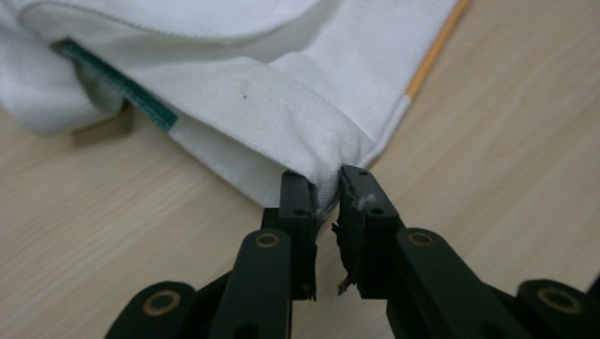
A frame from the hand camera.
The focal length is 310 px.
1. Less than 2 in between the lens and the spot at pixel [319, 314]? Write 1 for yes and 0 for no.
0
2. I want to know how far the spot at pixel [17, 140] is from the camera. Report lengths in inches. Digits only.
4.6
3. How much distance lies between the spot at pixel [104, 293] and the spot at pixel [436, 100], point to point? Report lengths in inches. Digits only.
6.2
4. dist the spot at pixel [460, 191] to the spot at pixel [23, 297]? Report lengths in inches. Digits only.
6.8
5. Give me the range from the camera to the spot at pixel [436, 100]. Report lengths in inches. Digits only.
5.5
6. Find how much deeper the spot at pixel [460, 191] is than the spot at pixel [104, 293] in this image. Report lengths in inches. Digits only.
0.9
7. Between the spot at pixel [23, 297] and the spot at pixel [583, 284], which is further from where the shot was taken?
spot at pixel [583, 284]
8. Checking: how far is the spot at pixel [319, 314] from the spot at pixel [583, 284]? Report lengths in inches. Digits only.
4.4
